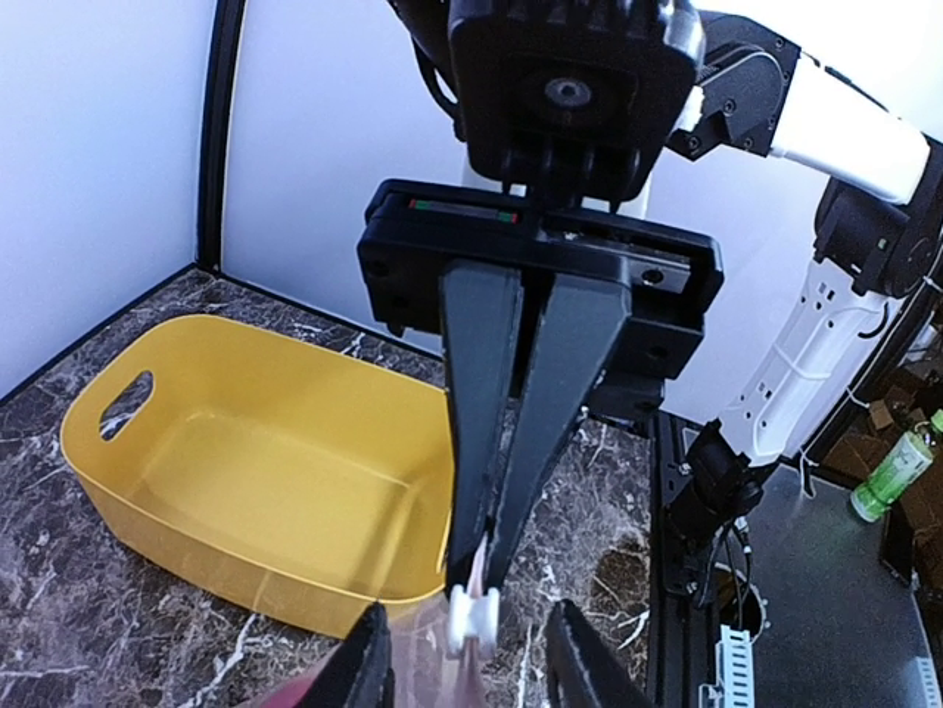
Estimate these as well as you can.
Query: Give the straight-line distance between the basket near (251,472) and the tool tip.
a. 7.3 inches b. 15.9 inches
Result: b.
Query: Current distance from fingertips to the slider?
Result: 0.2 inches
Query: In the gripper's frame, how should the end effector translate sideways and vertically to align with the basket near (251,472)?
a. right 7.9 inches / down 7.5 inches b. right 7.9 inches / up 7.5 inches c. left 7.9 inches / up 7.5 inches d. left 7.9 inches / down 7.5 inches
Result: d.
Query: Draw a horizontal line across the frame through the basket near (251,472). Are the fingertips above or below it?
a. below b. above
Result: a.
